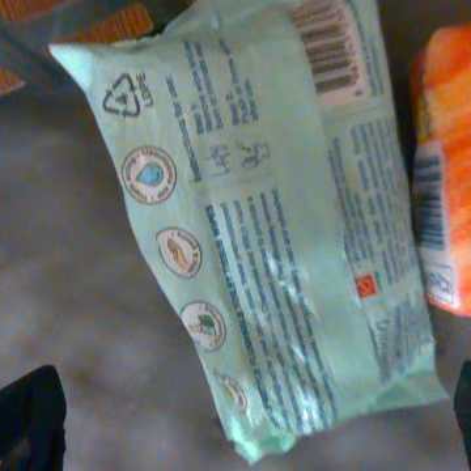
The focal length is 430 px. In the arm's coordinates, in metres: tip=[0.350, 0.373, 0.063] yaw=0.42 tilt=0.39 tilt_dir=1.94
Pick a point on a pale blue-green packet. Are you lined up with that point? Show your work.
Pale blue-green packet: pixel (242, 100)
Going straight down, the gripper lands at: (258, 380)
Offset right in the picture ~ -0.004 m
Offset up in the picture ~ 0.063 m
Picture right, in the arm's axes = (cos(yaw), sin(yaw)) = (cos(0.42), sin(0.42)) = (0.913, 0.408)
Picture up, in the arm's axes = (-sin(yaw), cos(yaw)) = (-0.408, 0.913)
Move = offset right * picture right + offset up * picture up = -0.004 * (0.913, 0.408) + 0.063 * (-0.408, 0.913) = (-0.029, 0.056) m
Goal = tip + move = (0.350, 0.373) + (-0.029, 0.056) = (0.321, 0.429) m
Distance to move = sqrt((-0.029)**2 + 0.056**2) = 0.063 m
Lined up (within 0.02 m)? 0.063 >= 0.02, so no
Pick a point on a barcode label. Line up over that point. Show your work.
Barcode label: pixel (321, 18)
Going straight down, the gripper lands at: (258, 380)
Offset right in the picture ~ 0.013 m
Offset up in the picture ~ 0.083 m
Picture right, in the arm's axes = (cos(yaw), sin(yaw)) = (cos(0.42), sin(0.42)) = (0.913, 0.408)
Picture up, in the arm's axes = (-sin(yaw), cos(yaw)) = (-0.408, 0.913)
Move = offset right * picture right + offset up * picture up = 0.013 * (0.913, 0.408) + 0.083 * (-0.408, 0.913) = (-0.022, 0.081) m
Goal = tip + move = (0.350, 0.373) + (-0.022, 0.081) = (0.328, 0.454) m
Distance to move = sqrt((-0.022)**2 + 0.081**2) = 0.084 m
Lined up before moving (within 0.02 m)? 0.084 >= 0.02, so no
